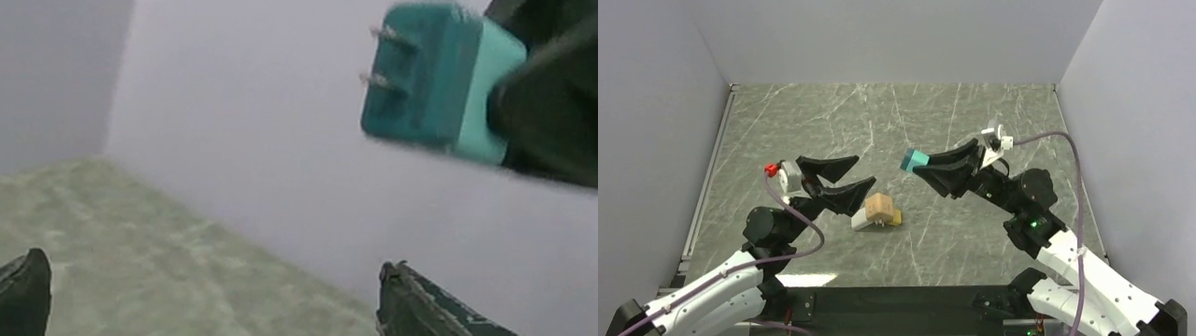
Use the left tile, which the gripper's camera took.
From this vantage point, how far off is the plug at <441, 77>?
7.6 inches
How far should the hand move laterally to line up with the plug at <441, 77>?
2.4 inches to the right
